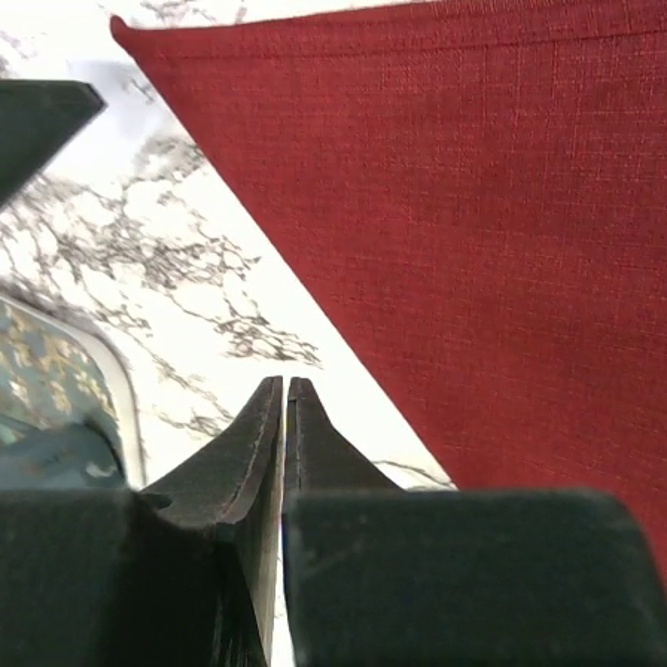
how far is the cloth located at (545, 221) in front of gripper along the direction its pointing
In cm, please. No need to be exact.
6cm
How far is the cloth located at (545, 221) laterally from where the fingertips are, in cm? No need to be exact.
8cm to the right
